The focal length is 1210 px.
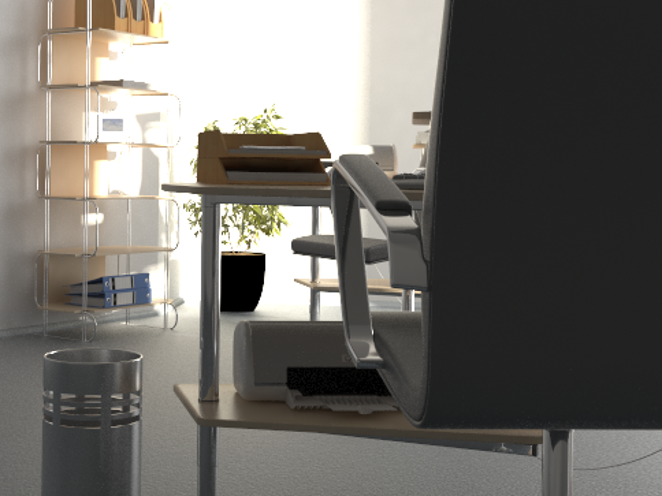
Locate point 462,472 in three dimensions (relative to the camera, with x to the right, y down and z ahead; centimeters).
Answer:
(33, 57, 320)

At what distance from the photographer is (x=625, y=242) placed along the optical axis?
1461 mm

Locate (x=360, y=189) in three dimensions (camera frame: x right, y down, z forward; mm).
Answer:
(38, -77, 1604)

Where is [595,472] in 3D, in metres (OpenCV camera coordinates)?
(0.67, 0.57, 3.26)

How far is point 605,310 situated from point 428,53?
5.59 metres

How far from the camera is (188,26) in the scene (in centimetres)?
696

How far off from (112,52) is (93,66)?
0.24 meters

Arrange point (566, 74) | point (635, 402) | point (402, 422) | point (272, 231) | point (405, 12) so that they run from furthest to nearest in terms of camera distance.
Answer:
point (405, 12) → point (272, 231) → point (402, 422) → point (635, 402) → point (566, 74)

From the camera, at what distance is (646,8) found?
54.3 inches

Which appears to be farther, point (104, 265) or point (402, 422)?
point (104, 265)

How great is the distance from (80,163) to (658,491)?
3364mm

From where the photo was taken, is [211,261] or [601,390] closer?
[601,390]

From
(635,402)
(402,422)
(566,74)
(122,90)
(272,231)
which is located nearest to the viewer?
(566,74)

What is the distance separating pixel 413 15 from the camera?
692 centimetres

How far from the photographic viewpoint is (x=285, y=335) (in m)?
2.56

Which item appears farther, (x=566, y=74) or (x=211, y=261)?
(x=211, y=261)

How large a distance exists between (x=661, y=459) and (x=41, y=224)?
10.3 ft

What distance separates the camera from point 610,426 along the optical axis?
1520 millimetres

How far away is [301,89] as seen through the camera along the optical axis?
6.99 metres

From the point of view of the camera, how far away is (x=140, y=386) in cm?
251

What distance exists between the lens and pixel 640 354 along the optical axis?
148 cm

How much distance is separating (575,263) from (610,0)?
304mm

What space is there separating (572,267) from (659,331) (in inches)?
5.1
